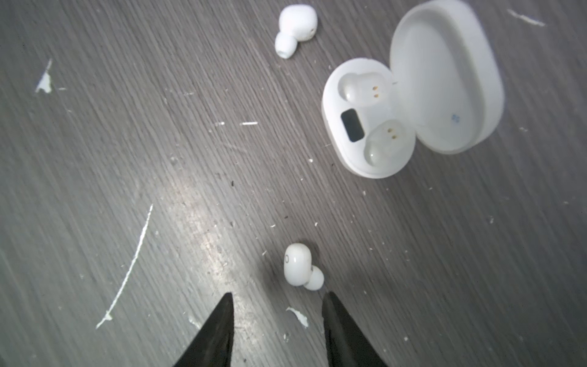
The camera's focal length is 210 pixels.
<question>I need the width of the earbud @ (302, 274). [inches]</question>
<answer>About 0.7 inches.</answer>
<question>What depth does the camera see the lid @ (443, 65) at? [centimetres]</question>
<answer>Close to 8.1 centimetres.</answer>
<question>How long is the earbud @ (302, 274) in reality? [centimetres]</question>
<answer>Roughly 2.9 centimetres.</answer>
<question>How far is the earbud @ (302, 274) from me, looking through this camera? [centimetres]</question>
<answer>Roughly 11.8 centimetres.</answer>
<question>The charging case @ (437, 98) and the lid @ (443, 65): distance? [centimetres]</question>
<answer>Roughly 1.2 centimetres.</answer>
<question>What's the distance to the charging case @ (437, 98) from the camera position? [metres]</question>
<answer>Its depth is about 0.089 metres.</answer>
